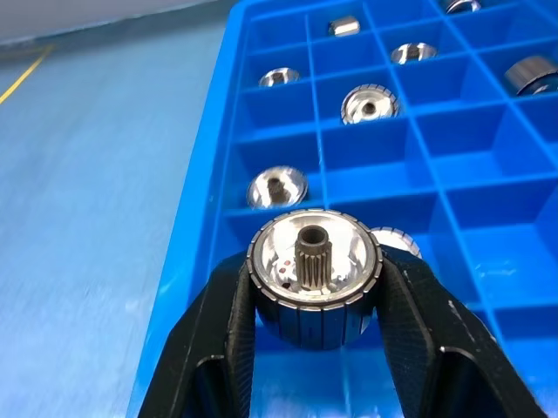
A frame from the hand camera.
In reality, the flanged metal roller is 3.1cm wide.
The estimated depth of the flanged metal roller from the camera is 8.5cm.
